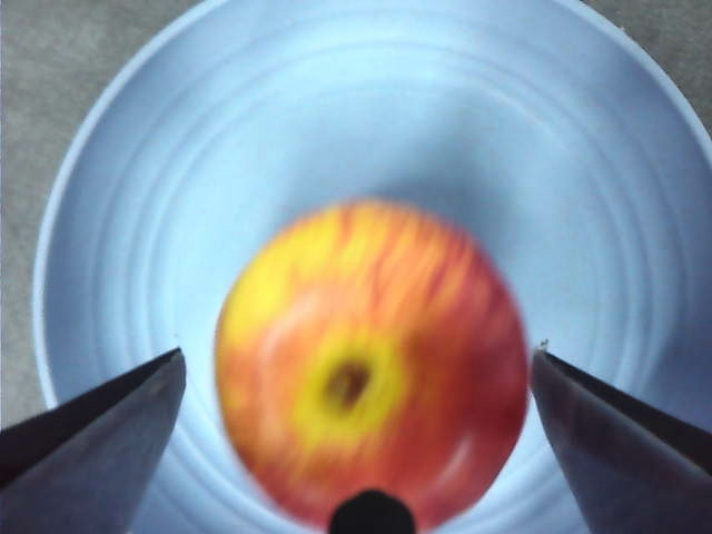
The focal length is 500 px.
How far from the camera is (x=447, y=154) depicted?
0.538 ft

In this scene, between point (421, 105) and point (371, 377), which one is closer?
point (371, 377)

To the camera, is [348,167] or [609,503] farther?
[348,167]

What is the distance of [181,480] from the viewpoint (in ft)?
0.554

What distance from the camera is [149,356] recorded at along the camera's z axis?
168 millimetres

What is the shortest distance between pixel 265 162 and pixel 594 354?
0.124 metres

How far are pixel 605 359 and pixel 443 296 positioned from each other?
0.283 ft

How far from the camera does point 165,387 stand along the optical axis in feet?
0.368

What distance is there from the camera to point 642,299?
0.160m

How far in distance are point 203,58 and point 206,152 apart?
0.092ft

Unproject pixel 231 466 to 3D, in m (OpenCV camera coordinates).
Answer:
(-0.045, 0.068, 0.171)

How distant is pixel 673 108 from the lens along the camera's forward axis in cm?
13.8

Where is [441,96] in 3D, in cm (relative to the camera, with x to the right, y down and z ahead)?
(2.4, -5.4, 16.1)

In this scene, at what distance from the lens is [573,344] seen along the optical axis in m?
0.164

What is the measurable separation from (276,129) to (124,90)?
0.044m

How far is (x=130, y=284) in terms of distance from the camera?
16.0cm

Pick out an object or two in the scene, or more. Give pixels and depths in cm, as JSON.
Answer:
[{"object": "apple", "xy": [372, 358], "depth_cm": 10.6}, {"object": "plate", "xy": [367, 100], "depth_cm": 16.2}]
